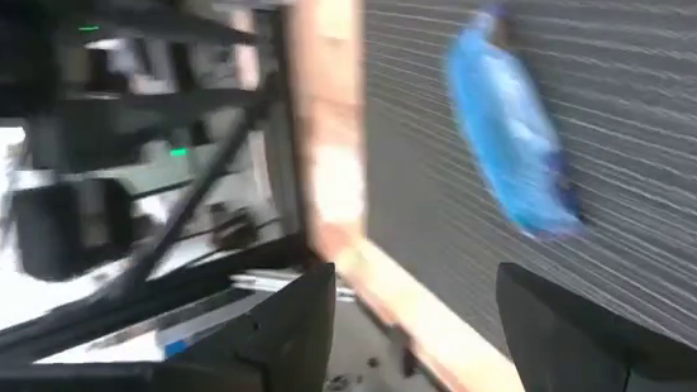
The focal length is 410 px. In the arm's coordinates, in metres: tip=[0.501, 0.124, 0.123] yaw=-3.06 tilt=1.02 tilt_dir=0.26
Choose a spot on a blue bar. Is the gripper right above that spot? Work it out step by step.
Blue bar: at (510, 131)
Spot straight below the gripper: (667, 174)
Error right in the picture ≈ -0.063 m
Error up in the picture ≈ 0.004 m
Picture right, in the arm's axes = (cos(yaw), sin(yaw)) = (cos(-3.06), sin(-3.06)) = (-0.997, -0.082)
Picture up, in the arm's axes = (-sin(yaw), cos(yaw)) = (0.082, -0.997)
Move = error right * picture right + error up * picture up = -0.063 * (-0.997, -0.082) + 0.004 * (0.082, -0.997) = (0.063, 0.001) m
New position = tip + move = (0.501, 0.124) + (0.063, 0.001) = (0.564, 0.125) m
Length of the move = sqrt(0.063^2 + 0.001^2) = 0.063 m
Lined up (within 0.02 m)? 0.063 >= 0.02, so no
